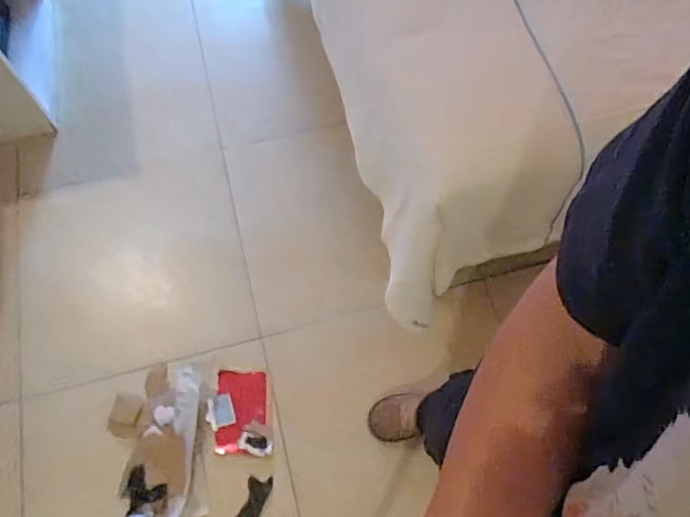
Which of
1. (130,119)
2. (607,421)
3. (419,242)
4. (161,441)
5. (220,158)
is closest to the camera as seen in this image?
(607,421)

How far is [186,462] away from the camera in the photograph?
4.066 ft

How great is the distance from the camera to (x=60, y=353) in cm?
144.2

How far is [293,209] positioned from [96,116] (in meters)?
0.78

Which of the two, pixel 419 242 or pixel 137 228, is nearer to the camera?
pixel 419 242

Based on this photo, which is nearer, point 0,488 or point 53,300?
point 0,488

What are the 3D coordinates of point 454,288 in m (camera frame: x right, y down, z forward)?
(0.282, 0.077, 1.392)

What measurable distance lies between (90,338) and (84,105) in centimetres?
78.9

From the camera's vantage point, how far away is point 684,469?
20.9cm

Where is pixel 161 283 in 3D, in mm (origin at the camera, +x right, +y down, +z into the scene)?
(-498, 68, 1489)

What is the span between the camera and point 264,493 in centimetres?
122.4

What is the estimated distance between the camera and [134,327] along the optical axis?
1456mm

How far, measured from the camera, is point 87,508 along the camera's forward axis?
3.957ft

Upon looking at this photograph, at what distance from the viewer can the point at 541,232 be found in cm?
115.0

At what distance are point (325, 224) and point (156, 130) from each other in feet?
2.49

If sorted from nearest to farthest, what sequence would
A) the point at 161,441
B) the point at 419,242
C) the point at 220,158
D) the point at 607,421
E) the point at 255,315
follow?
the point at 607,421, the point at 419,242, the point at 161,441, the point at 255,315, the point at 220,158

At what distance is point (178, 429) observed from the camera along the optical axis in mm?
1268

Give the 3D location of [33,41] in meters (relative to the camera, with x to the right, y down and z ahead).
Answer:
(-1.004, -0.700, 1.779)

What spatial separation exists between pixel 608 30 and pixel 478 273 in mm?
615

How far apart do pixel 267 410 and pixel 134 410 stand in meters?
0.32

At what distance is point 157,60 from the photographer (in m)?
1.85

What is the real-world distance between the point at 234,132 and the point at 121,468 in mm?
1221

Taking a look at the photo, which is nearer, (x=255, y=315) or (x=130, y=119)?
(x=255, y=315)
